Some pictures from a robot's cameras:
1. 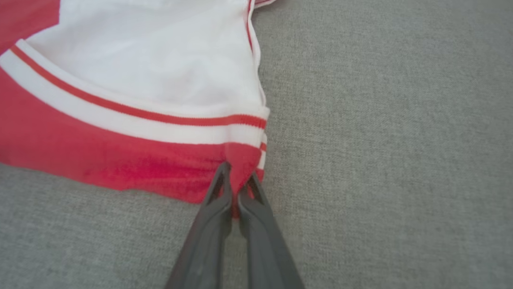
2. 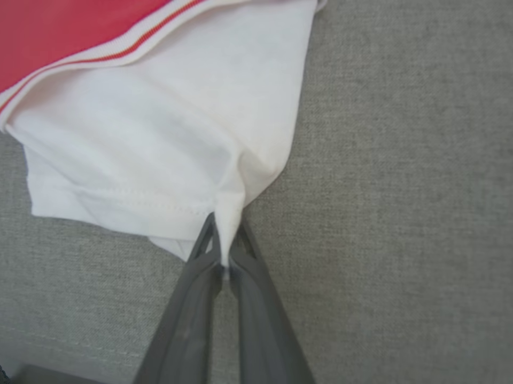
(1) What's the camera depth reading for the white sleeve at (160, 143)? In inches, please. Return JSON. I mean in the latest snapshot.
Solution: {"value_in": 4.1}
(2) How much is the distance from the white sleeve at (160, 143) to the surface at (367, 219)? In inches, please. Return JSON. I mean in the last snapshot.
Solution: {"value_in": 3.3}
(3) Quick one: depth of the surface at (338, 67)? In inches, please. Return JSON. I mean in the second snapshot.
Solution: {"value_in": 4.1}
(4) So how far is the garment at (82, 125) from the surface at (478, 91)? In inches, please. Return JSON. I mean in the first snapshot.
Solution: {"value_in": 8.8}
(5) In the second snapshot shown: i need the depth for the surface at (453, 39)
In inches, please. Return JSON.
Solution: {"value_in": 4.1}
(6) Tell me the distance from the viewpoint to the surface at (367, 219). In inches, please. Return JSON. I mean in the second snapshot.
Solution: {"value_in": 3.7}
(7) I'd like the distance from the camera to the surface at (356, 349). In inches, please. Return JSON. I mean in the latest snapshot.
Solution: {"value_in": 3.6}
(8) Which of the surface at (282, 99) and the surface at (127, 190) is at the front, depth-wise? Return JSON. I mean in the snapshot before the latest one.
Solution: {"value": "surface at (127, 190)"}
